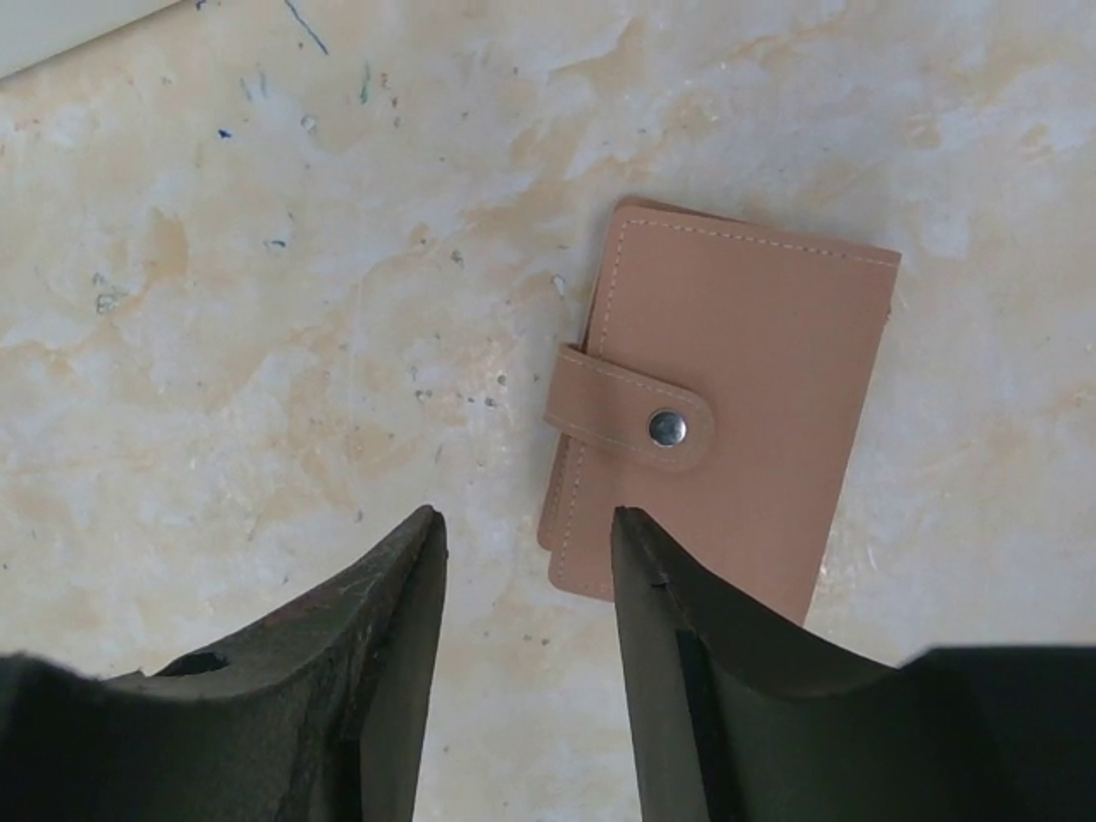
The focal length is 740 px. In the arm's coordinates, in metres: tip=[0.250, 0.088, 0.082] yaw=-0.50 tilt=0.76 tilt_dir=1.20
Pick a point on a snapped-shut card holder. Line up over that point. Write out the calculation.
Snapped-shut card holder: pixel (708, 386)
Going straight down, the gripper lands at: (558, 468)
Error right in the picture: about 0.040 m
Error up in the picture: about 0.023 m
Picture right, in the arm's axes = (cos(yaw), sin(yaw)) = (cos(-0.50), sin(-0.50)) = (0.878, -0.479)
Picture up, in the arm's axes = (-sin(yaw), cos(yaw)) = (0.479, 0.878)
Move = error right * picture right + error up * picture up = 0.040 * (0.878, -0.479) + 0.023 * (0.479, 0.878) = (0.046, 0.001) m
Goal = tip + move = (0.250, 0.088) + (0.046, 0.001) = (0.296, 0.089) m
Length of the move = sqrt(0.046^2 + 0.001^2) = 0.046 m
Lined up before moving (within 0.02 m)? 0.046 >= 0.02, so no
